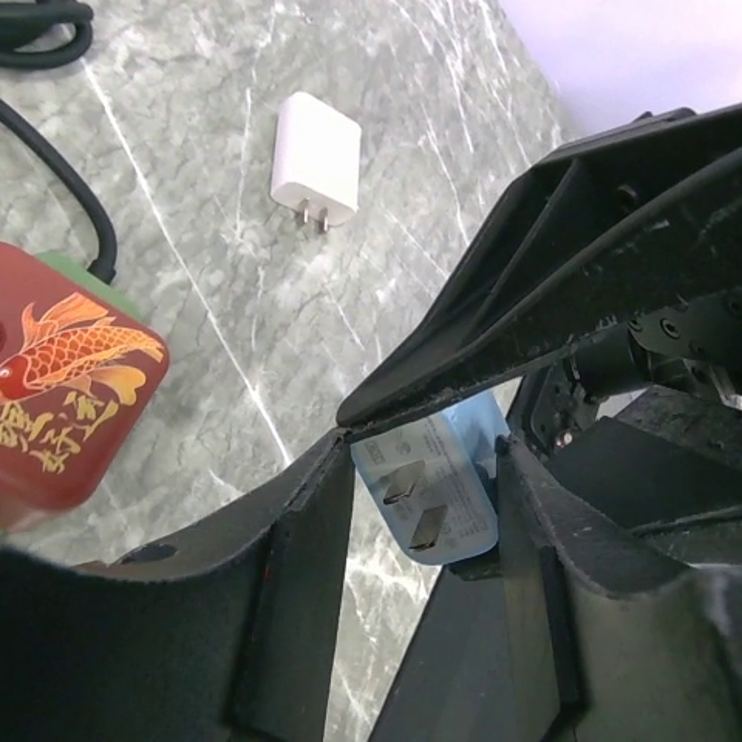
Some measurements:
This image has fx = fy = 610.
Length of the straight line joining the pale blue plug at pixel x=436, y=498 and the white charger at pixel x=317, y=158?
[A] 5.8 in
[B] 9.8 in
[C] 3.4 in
B
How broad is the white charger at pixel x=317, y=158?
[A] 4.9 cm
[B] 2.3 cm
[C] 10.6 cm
A
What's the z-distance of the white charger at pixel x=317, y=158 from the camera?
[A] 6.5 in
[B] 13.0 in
B
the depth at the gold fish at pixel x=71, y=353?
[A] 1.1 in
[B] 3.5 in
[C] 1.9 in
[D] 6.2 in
D
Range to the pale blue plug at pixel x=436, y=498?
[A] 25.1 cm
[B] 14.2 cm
B
